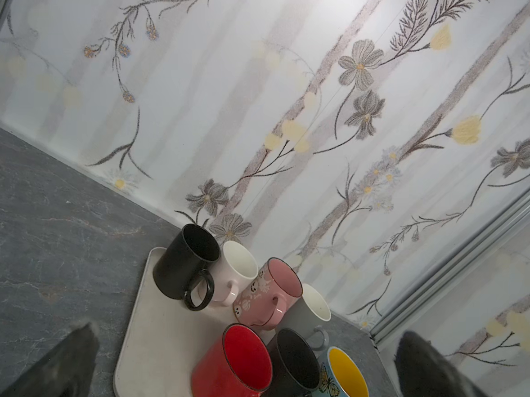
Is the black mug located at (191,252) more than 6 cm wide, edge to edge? yes
